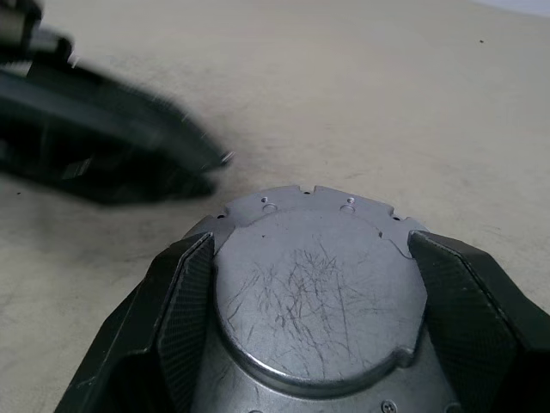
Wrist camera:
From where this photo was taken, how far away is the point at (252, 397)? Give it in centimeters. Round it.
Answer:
7 centimeters
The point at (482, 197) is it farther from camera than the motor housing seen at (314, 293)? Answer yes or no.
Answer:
yes
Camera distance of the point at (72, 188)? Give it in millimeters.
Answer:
102 millimeters
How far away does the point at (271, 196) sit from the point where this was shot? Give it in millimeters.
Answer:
120 millimeters
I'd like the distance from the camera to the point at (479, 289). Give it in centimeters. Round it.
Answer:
7 centimeters
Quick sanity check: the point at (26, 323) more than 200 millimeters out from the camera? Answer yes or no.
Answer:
no
